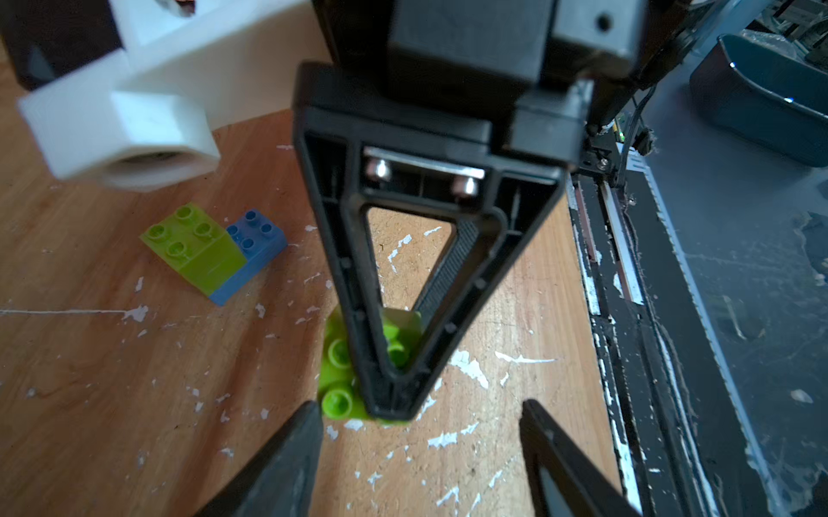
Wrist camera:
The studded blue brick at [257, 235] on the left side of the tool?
yes
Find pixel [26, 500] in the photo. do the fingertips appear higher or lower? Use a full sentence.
In the photo, the fingertips appear higher than pixel [26, 500].
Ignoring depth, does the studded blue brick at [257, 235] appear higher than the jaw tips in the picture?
Yes.
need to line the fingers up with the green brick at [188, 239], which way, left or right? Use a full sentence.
The side of the gripper that the green brick at [188, 239] is on is the left.
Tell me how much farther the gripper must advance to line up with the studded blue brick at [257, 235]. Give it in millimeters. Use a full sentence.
For the fingertips to be even with the studded blue brick at [257, 235], the arm must advance 135 mm.
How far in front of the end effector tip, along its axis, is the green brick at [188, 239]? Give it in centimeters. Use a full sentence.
Projected onto the approach axis, the distance from the fingertips to the green brick at [188, 239] comes to 9.0 cm.
